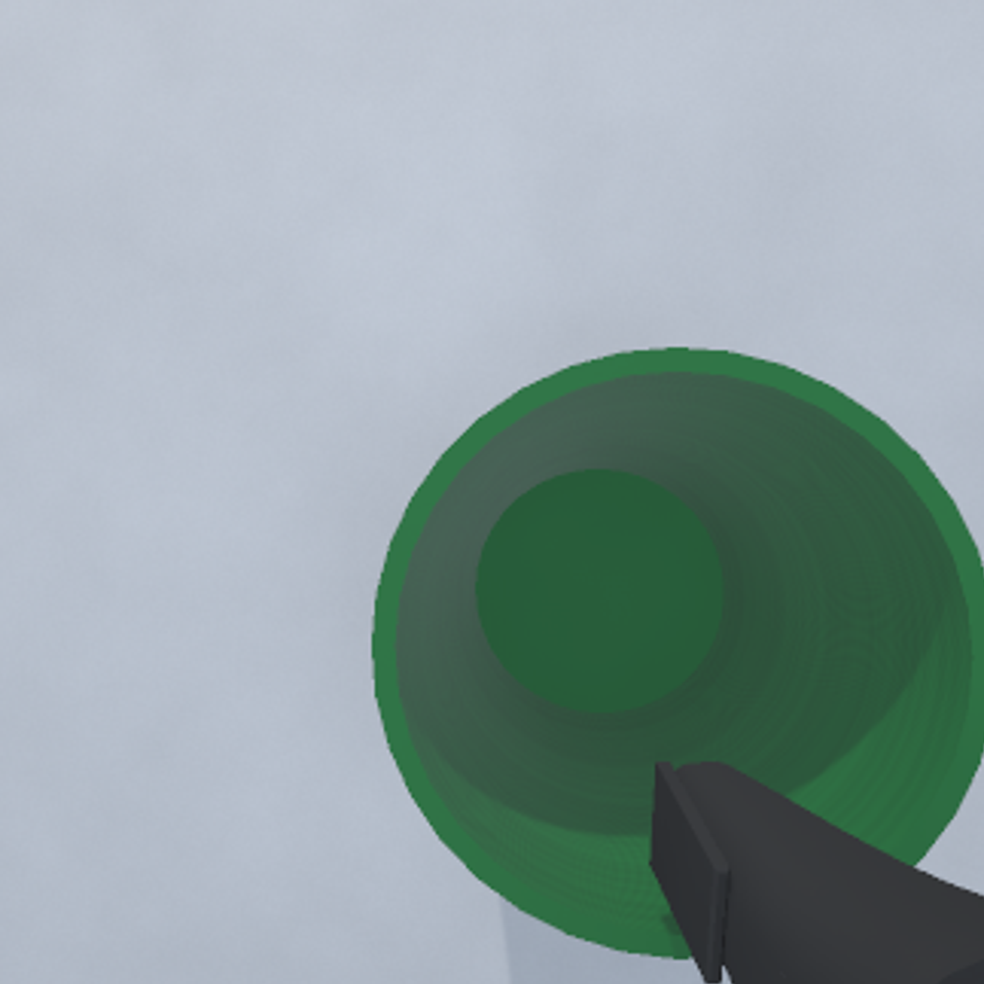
Q1. pointing at point column 357, row 144: required horizontal and vertical move
In millimeters, please.
A1. right 11 mm; up 77 mm

Q2. Does the end effector have to travel left to line up with the cup at column 677, row 626? Answer yes or no.
A2. no

Q3. Q: in the gripper's own frame, how should the end effector translate to align with point column 293, row 208? In millimeters, please.
A3. left 2 mm; up 65 mm

